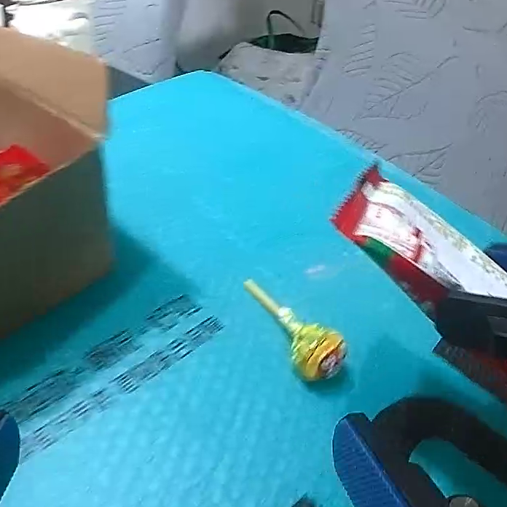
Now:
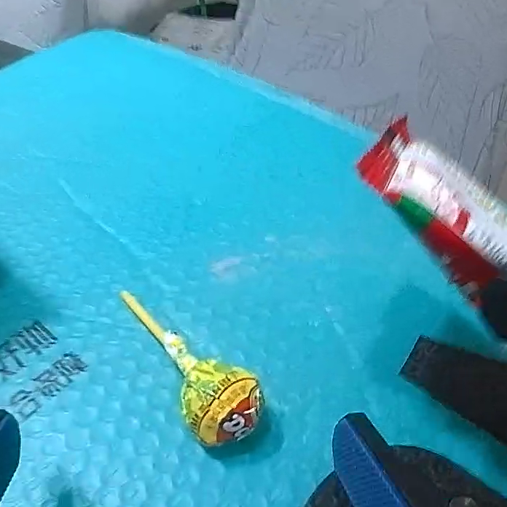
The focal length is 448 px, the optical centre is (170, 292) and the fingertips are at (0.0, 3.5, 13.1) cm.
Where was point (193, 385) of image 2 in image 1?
[300, 341]
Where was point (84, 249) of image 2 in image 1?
[212, 247]
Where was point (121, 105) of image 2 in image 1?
[232, 142]
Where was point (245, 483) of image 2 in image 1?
[331, 406]
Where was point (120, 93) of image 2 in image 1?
[230, 131]
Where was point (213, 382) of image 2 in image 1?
[313, 339]
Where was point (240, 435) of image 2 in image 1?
[330, 374]
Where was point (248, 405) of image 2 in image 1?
[337, 353]
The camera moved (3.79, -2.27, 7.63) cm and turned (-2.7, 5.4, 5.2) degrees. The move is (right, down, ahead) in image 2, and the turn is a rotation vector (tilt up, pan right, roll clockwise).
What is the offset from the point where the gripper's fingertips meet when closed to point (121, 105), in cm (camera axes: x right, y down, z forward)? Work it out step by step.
Same point in image 1: (232, 142)
Lens distortion: too large to triangulate
Estimated depth ~ 28.0 cm
Right of the camera ~ -3.3 cm
Down from the camera ~ -12.5 cm
From the fingertips = (right, down, depth) - fingertips = (-3.3, -12.5, 28.0) - (0.0, 3.5, 13.1) = (-3.3, -16.0, 14.9) cm
If I closed now, would that point be between the fingertips? no
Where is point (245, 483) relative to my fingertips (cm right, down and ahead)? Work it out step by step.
Same point in image 1: (331, 406)
Lens distortion: large, but it mostly cancels out here
Without the rotation = (331, 406) rotated by (2.7, -5.4, -5.2) degrees = (292, 368)
Parallax in y = 368 - 483 = -115 px
Pixels from centre = 368 - 292 = 76 px
Depth = (focal length * move down - pixels from centre * move ahead) / parallax = (448 * (-2.27) - 76 * 7.63) / (-115) = (-1016.96 - 579.88) / (-115) = -1596.84 / (-115) = 13.9 cm
Right of the camera ~ 2.5 cm
Down from the camera ~ 6.4 cm
From the fingertips = (right, down, depth) - fingertips = (2.5, 6.4, 13.9) - (0.0, 3.5, 13.1) = (2.5, 2.9, 0.8) cm
If I closed now, would that point be between the fingertips? no
